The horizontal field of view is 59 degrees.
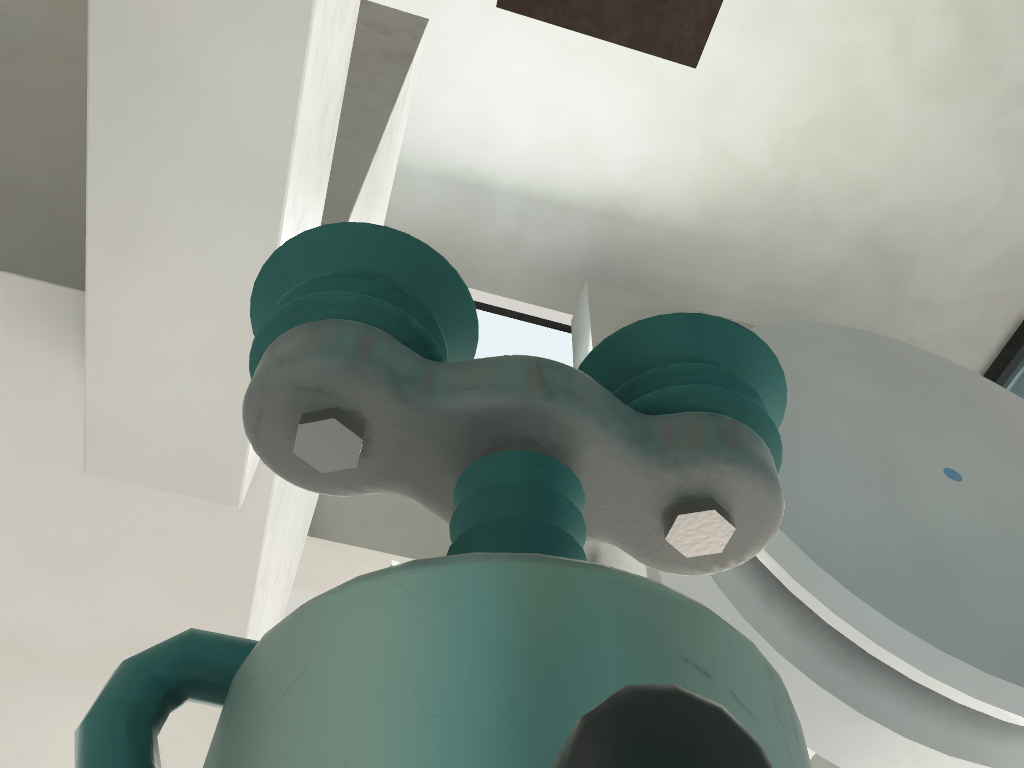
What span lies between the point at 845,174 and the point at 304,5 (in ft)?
11.457

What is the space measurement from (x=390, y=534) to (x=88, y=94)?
142.2cm

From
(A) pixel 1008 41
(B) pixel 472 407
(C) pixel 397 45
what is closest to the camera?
(B) pixel 472 407

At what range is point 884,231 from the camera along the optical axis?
3709mm

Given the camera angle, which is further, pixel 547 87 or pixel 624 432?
pixel 547 87

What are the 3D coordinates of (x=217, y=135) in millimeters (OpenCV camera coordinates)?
(-159, -134, 486)

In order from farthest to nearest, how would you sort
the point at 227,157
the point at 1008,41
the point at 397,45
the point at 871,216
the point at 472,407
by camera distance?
the point at 871,216 > the point at 1008,41 > the point at 397,45 > the point at 227,157 > the point at 472,407

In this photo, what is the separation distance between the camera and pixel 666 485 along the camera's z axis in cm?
11.3

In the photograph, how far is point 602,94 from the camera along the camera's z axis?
11.198 feet

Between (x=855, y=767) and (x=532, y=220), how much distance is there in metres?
3.094

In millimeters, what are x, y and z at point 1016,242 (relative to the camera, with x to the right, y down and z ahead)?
(2079, -583, 3721)

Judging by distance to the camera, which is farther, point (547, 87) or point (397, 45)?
point (547, 87)

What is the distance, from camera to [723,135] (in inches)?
137.50

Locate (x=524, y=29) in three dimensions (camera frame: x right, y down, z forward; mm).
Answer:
(45, -1289, 3283)

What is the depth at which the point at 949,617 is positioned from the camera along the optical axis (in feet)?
2.440

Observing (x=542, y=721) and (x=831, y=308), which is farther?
(x=831, y=308)

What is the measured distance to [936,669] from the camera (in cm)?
71.0

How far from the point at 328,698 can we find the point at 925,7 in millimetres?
3726

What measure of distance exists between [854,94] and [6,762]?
11.051 ft

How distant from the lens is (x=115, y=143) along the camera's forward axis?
19.31 inches

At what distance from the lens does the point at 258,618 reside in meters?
0.959

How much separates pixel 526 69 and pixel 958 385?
2.606m

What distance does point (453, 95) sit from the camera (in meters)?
3.431
